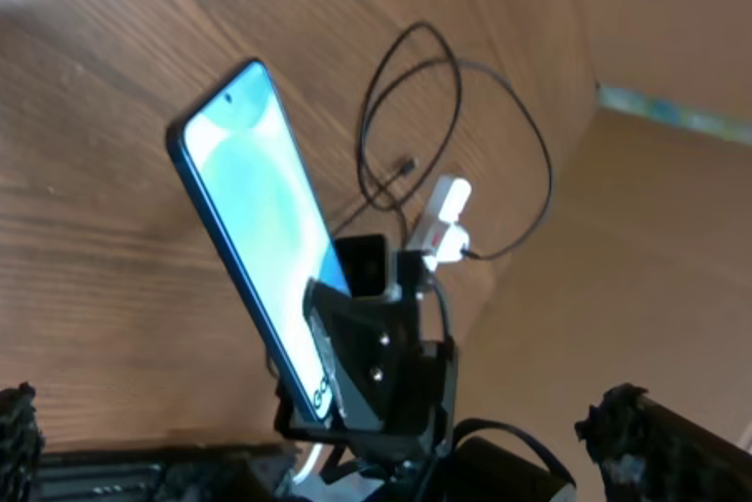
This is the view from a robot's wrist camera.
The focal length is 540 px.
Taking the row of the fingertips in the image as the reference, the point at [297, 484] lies below it.
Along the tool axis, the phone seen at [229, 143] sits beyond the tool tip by 13.0 cm.
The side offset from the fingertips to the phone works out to 2.6 cm left.
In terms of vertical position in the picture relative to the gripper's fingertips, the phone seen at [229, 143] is further up.
